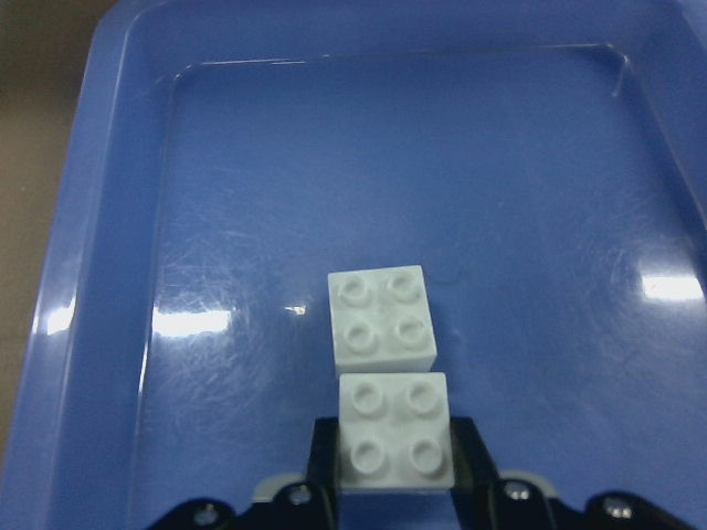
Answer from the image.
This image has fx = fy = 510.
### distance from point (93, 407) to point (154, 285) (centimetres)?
roughly 5 centimetres

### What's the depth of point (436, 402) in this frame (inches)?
roughly 6 inches

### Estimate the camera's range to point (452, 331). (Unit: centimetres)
roughly 18 centimetres

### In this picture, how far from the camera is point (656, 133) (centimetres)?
roughly 23 centimetres

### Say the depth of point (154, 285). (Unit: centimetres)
roughly 19 centimetres

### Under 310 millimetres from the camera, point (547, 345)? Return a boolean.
true

